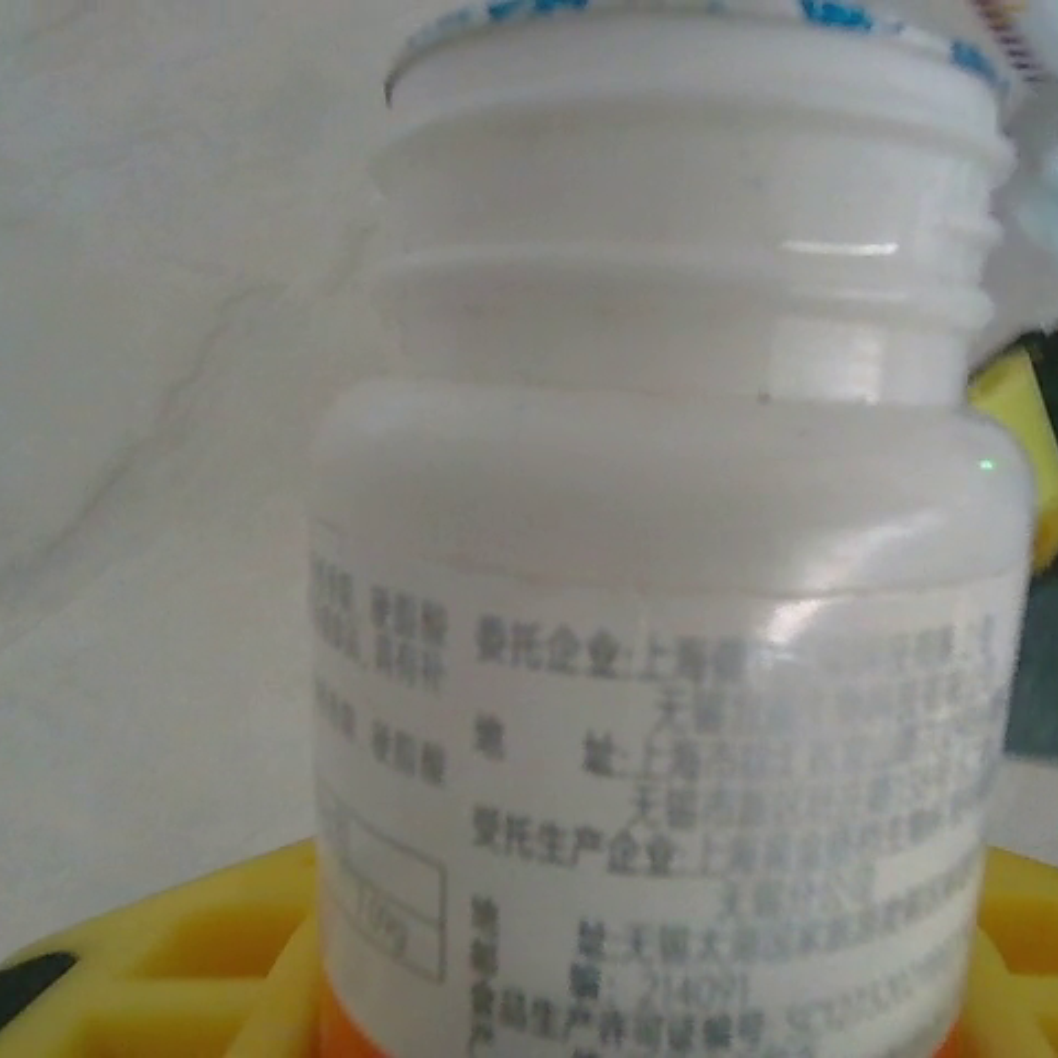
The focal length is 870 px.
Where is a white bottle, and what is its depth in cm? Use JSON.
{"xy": [673, 527], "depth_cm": 4.7}
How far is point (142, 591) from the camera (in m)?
0.27
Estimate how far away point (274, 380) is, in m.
0.31
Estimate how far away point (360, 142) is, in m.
0.36
